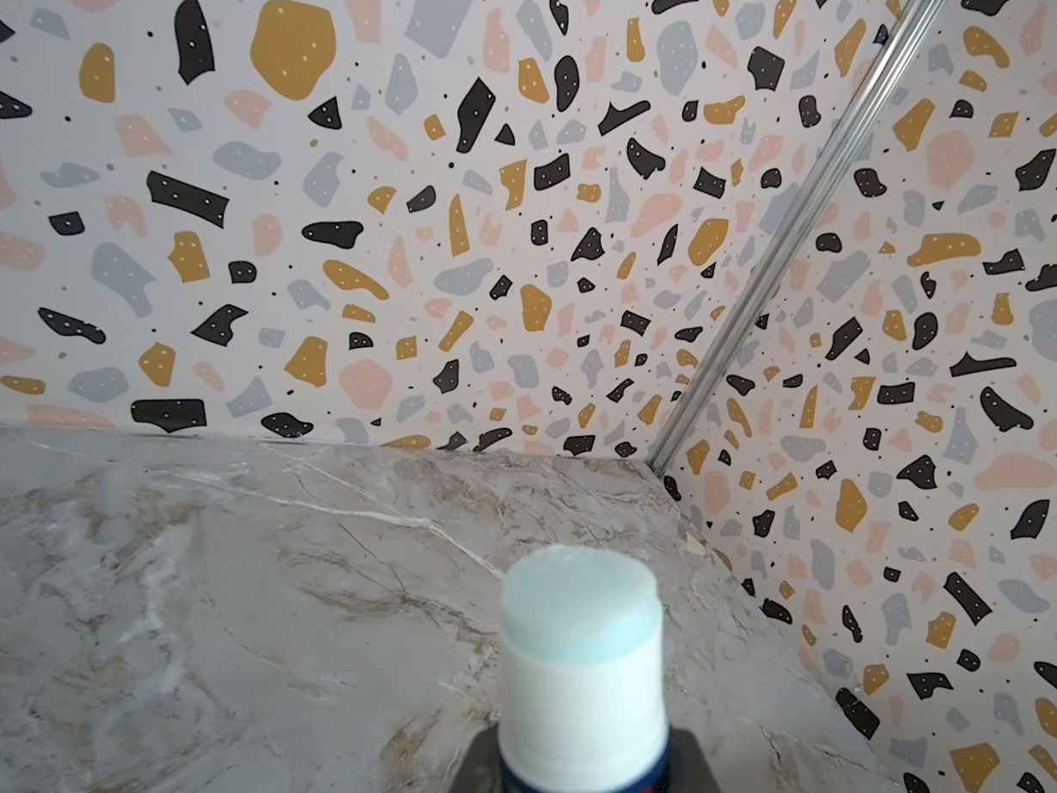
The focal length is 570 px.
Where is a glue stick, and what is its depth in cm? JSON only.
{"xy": [583, 708], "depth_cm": 7.6}
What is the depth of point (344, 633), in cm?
45.4
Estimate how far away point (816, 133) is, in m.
0.740
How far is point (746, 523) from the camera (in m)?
0.862
